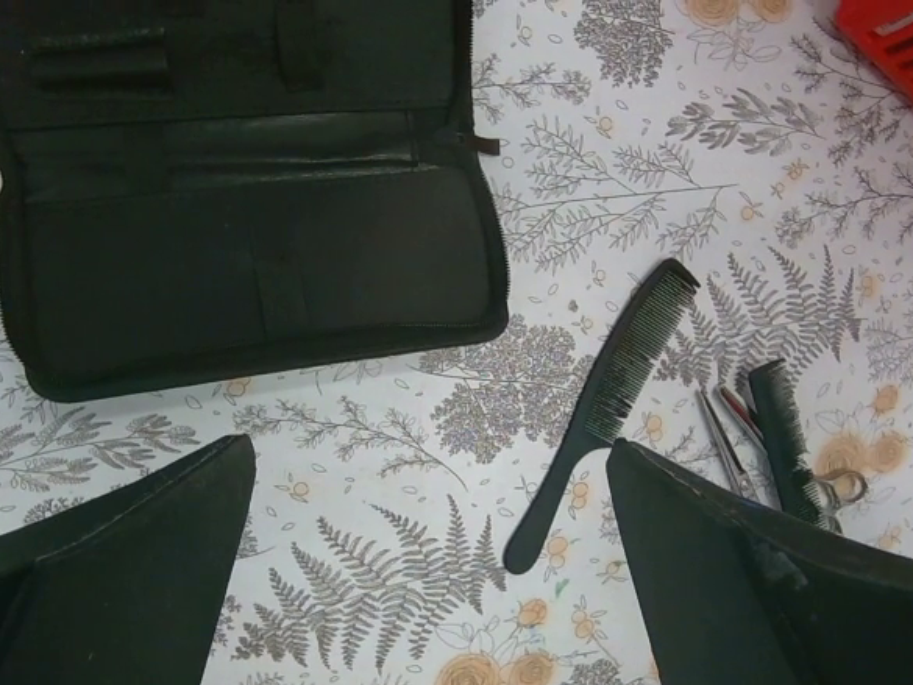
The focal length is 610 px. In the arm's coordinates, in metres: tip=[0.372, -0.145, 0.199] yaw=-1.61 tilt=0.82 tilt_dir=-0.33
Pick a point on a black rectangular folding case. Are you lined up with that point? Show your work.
Black rectangular folding case: at (247, 191)
Where the gripper would land if lowered straight down: (337, 381)
Error right in the image ≈ -0.043 m
Error up in the image ≈ 0.092 m
Image right, in the arm's axes = (cos(yaw), sin(yaw)) = (cos(-1.61), sin(-1.61)) = (-0.039, -0.999)
Image up, in the arm's axes = (-sin(yaw), cos(yaw)) = (0.999, -0.039)
Move = error right × image right + error up × image up = -0.043 × (-0.039, -0.999) + 0.092 × (0.999, -0.039) = (0.094, 0.039) m
New position = tip + move = (0.372, -0.145) + (0.094, 0.039) = (0.466, -0.106) m
Length of the move = √(0.094² + 0.039²) = 0.102 m
Lined up (within 0.02 m)? 0.102 ≥ 0.02, so no
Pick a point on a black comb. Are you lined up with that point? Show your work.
Black comb: at (648, 320)
Where the gripper would land if lowered straight down: (337, 381)
Error right in the image ≈ 0.180 m
Error up in the image ≈ 0.032 m
Image right, in the arm's axes = (cos(yaw), sin(yaw)) = (cos(-1.61), sin(-1.61)) = (-0.039, -0.999)
Image up, in the arm's axes = (-sin(yaw), cos(yaw)) = (0.999, -0.039)
Move = error right × image right + error up × image up = 0.180 × (-0.039, -0.999) + 0.032 × (0.999, -0.039) = (0.025, -0.181) m
New position = tip + move = (0.372, -0.145) + (0.025, -0.181) = (0.397, -0.326) m
Length of the move = √(0.025² + (-0.181)²) = 0.183 m
Lined up (within 0.02 m)? 0.183 ≥ 0.02, so no
